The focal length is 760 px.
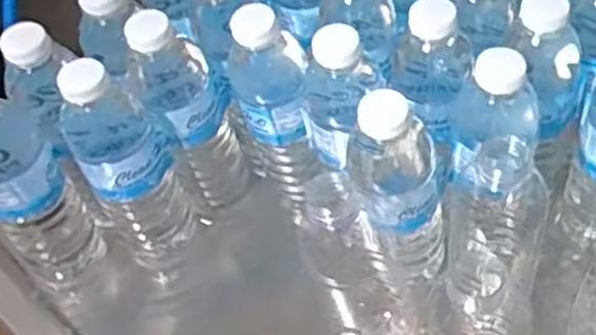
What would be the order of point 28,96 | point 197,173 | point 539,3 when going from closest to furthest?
point 539,3 < point 28,96 < point 197,173

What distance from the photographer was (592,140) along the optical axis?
0.506 m

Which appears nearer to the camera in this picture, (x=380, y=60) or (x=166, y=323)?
(x=380, y=60)

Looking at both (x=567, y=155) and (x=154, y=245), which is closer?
(x=567, y=155)

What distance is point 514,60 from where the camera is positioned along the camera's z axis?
1.500ft

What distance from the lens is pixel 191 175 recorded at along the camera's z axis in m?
0.635

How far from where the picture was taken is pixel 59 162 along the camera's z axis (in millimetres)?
581

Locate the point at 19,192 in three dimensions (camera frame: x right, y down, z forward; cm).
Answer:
(-19.8, 1.8, 55.7)

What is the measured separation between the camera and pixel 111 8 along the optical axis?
1.855 ft

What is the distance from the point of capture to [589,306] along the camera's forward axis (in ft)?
1.781

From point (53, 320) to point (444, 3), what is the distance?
0.405 m

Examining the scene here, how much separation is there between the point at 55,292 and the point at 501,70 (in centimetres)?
41.1

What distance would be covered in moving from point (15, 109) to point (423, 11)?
0.297 m

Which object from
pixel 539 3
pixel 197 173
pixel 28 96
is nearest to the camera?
pixel 539 3

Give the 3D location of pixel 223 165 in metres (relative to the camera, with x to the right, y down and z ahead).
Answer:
(-0.063, -0.002, 0.650)

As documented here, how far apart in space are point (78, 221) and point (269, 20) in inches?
9.20

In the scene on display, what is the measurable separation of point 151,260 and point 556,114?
35.9 centimetres

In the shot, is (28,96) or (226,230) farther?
(226,230)

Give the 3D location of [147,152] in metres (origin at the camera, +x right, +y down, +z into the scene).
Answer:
(-0.109, -0.011, 0.563)

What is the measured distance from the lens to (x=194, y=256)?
2.186 ft

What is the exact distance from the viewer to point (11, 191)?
55.2 cm

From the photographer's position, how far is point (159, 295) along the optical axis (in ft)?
2.127

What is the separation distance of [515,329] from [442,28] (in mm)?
231
